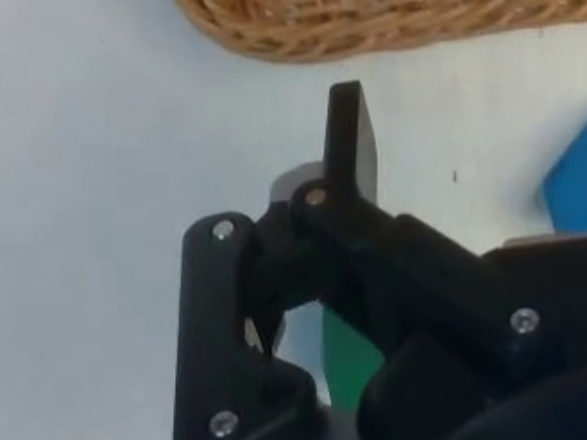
### Need to know the nearer one: the spot at 111,394 or the green block near 348,356.
the green block near 348,356

### Which object has the greater depth, the spot at 333,25 or the spot at 249,72?
the spot at 249,72

### how far away is the spot at 287,111 from the camera in this shot
[inches]
16.3 inches

### Find the distance between the spot at 439,143 and the camera. [inches]
16.6 inches

